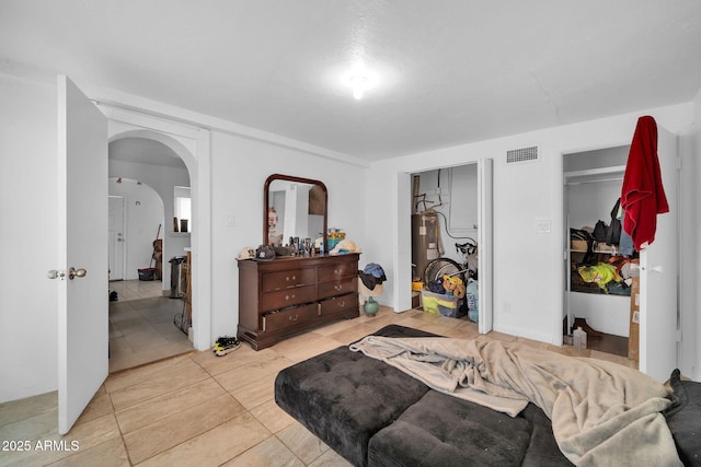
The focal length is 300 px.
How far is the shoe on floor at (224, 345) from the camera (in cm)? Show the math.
Opposite edges: (213, 352), (237, 338)
Physical span ≈ 28.6 cm
Span in pixels = √((237 − 213)² + (352 − 338)²) = 28 px
Depth = focal length × physical span / span in pixels = 300 × 28.6 / 28 = 306.4 cm
